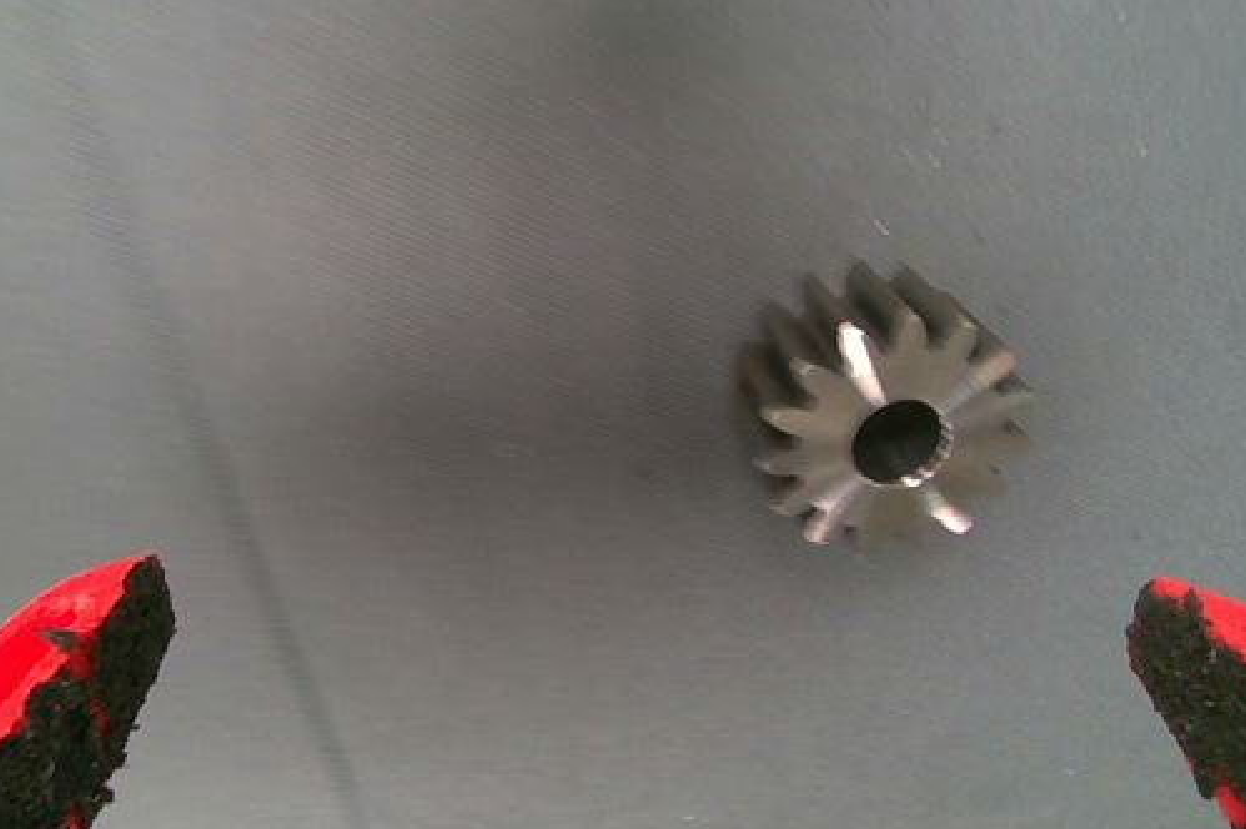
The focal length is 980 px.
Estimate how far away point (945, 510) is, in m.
0.16
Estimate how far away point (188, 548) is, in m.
0.18
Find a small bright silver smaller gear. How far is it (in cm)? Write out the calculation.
Location: (885, 393)
Edges: (755, 411), (1027, 390)
Span in pixels = √((1027 - 755)² + (411 - 390)²) = 273 px
Physical span ≈ 4.2 cm
Depth = focal length × physical span / span in pixels = 980 × 4.2 / 273 = 15.1 cm
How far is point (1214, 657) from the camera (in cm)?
8.4
